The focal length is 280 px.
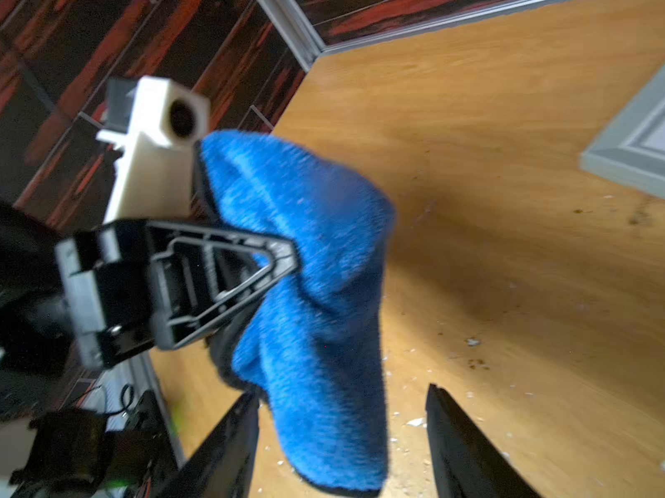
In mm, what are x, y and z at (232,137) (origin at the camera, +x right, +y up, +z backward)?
(-47, 49, -131)

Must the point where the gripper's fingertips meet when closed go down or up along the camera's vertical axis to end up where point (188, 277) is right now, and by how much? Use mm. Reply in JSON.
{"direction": "up", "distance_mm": 37}

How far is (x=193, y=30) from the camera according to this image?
1.742 feet

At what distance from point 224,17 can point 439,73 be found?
45.1 centimetres

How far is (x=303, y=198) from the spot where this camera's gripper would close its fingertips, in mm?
77

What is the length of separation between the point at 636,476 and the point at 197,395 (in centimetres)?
44.4

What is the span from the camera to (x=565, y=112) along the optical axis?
0.28 metres

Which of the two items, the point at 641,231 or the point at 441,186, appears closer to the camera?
the point at 641,231

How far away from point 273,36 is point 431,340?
26.86 inches

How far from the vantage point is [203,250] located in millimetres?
136

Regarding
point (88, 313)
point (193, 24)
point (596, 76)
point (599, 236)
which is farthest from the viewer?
point (193, 24)

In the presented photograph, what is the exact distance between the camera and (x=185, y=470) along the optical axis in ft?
0.23

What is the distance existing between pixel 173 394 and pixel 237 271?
1.349 feet

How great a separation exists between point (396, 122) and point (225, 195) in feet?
1.10

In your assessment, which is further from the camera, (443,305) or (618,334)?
(443,305)

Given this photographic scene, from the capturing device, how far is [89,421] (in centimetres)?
33.4

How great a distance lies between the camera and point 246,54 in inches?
23.77

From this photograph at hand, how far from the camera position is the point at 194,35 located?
0.53 metres

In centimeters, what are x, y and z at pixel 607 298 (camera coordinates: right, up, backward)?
(19.8, -3.4, -20.4)

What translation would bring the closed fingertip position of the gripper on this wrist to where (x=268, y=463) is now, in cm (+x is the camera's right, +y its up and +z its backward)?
(-6.7, -16.2, -20.1)

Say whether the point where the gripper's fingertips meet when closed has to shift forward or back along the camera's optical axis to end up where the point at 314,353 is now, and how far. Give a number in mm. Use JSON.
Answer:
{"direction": "forward", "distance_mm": 20}

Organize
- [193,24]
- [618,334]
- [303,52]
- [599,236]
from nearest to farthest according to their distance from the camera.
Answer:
[618,334] → [599,236] → [193,24] → [303,52]

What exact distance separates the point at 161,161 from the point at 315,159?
3.26 inches

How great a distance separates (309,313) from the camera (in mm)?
117

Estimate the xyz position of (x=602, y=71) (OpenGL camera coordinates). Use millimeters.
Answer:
(260, 160, -271)

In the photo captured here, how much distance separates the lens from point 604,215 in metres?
0.23
